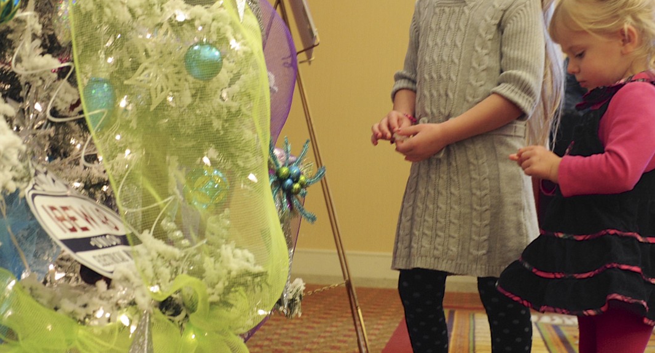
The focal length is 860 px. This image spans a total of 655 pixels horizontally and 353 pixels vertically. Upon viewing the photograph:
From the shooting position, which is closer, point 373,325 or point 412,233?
point 412,233

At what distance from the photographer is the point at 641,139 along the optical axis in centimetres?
129

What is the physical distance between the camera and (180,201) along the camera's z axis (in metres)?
1.16

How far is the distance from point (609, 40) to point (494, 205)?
0.36 metres

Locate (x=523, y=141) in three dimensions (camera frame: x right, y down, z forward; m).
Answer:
(0.37, -0.07, 1.61)

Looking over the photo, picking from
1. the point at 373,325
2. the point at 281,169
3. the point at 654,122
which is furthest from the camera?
the point at 373,325

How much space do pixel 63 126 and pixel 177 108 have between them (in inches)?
8.1

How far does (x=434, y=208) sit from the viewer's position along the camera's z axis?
1604 mm

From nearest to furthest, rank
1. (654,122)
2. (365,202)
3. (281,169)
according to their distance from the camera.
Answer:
(654,122), (281,169), (365,202)

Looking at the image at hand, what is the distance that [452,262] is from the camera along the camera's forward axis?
156cm

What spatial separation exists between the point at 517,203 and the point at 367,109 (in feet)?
10.8

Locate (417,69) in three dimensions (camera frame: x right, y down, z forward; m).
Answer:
(0.18, -0.22, 1.73)

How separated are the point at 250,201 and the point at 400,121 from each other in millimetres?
501

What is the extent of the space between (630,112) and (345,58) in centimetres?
358

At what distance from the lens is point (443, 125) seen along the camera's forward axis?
5.06ft

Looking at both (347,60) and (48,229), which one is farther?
(347,60)

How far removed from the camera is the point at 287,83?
1473 mm

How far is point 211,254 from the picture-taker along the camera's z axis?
3.77ft

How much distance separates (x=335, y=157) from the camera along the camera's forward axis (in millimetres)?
4837

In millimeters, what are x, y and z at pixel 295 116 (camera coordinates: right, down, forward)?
(-183, -339, 4829)

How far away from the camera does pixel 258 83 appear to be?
120cm

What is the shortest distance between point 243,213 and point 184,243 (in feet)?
0.32

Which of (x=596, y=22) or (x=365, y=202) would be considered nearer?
(x=596, y=22)
